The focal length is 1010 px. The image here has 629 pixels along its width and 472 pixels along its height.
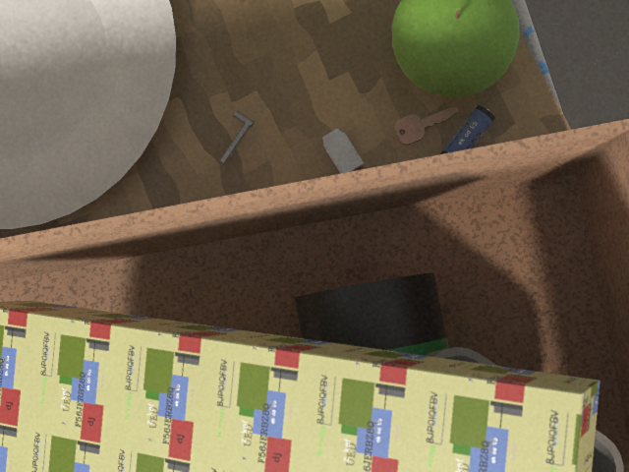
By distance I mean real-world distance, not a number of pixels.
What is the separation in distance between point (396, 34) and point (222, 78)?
13.2 cm

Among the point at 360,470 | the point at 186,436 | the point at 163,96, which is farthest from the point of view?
the point at 163,96

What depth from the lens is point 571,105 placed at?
1.482 meters

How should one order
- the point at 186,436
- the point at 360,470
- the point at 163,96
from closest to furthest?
the point at 360,470 < the point at 186,436 < the point at 163,96

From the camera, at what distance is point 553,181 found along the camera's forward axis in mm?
664

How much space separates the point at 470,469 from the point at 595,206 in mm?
231

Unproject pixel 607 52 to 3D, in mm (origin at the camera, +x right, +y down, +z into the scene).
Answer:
(430, -269, 1482)

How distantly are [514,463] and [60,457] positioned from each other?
242 mm

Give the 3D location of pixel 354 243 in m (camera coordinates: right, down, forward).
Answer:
(0.027, 0.005, 0.675)

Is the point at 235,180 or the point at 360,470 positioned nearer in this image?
the point at 360,470

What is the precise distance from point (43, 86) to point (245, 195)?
0.841 ft

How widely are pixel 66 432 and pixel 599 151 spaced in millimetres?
328

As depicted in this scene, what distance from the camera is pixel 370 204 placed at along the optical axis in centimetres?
62.3

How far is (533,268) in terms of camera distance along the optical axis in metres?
0.662

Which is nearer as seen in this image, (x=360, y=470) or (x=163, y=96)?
(x=360, y=470)

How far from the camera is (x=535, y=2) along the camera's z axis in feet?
4.915

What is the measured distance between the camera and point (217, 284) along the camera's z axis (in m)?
0.682

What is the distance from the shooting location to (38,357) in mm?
543

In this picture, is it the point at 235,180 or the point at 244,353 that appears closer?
the point at 244,353

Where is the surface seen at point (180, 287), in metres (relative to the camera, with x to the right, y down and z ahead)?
(-0.091, 0.035, 0.684)

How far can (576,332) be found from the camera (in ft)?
2.153

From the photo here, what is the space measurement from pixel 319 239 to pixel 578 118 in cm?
90.6

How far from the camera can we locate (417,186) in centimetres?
57.5
